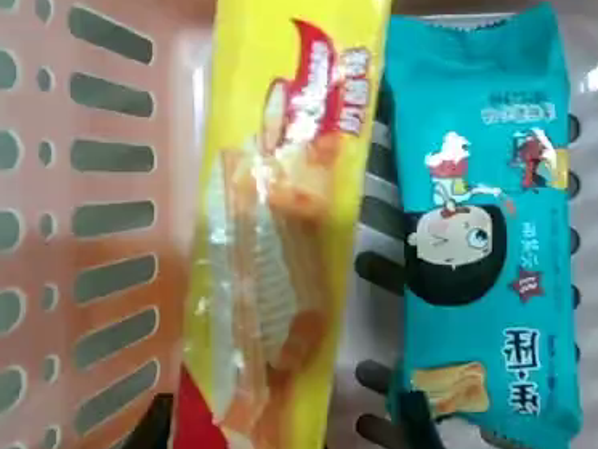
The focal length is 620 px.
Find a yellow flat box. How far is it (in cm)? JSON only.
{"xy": [278, 210], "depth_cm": 11.3}
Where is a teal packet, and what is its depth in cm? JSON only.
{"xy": [484, 242], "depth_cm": 16.8}
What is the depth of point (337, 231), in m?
0.11
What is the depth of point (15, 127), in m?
0.13
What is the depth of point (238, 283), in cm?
11.4
